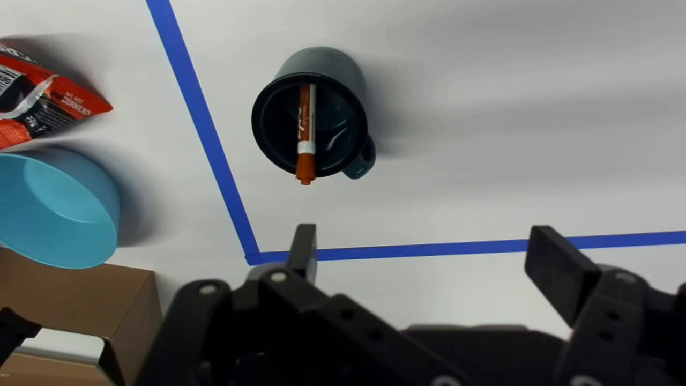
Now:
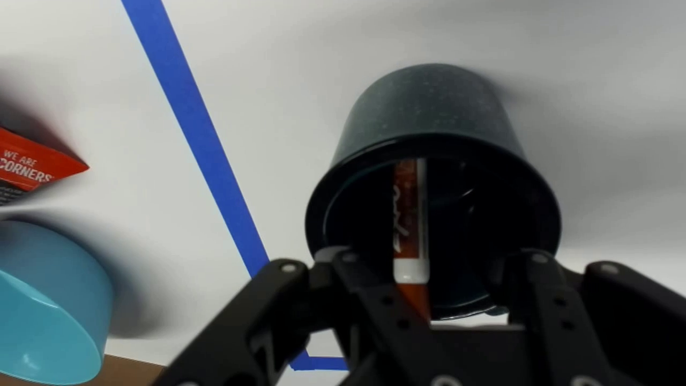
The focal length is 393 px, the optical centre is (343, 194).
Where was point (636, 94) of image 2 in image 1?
[427, 68]
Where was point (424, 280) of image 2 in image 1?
[312, 152]
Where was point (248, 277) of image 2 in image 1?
[218, 190]
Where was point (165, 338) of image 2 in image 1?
[156, 244]
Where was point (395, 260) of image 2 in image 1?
[298, 143]
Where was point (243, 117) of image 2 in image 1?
[217, 76]
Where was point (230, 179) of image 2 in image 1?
[207, 117]
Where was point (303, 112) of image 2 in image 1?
[253, 74]
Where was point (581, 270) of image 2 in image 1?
[421, 177]
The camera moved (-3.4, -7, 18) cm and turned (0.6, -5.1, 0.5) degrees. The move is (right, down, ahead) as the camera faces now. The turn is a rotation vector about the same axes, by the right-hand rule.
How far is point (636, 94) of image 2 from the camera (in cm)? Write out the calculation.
Same point in image 1: (427, 68)
Lens distortion: small
Without the rotation = (427, 68) rotated by (-0.6, 5.1, -0.5) degrees = (463, 69)
Parallax in x = 463 − 636 = -173 px
Pixels from centre = 463 − 343 = 120 px
Depth = (focal length × move right − pixels from centre × move ahead) / parallax = (393 × (-3.4) − 120 × 18) / (-173) = (-1336.2 − 2160) / (-173) = -3496.2 / (-173) = 20.2 cm
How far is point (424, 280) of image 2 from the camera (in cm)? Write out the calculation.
Same point in image 1: (312, 152)
Lens distortion: small
Without the rotation = (312, 152) rotated by (-0.6, 5.1, -0.5) degrees = (347, 156)
Parallax in y = 156 − 280 = -124 px
Pixels from centre = 156 − 194 = -38 px
Depth = (focal length × move down − pixels from centre × move ahead) / parallax = (393 × (-7) − (-38) × 18) / (-124) = (-2751 − (-684)) / (-124) = -2067 / (-124) = 16.7 cm
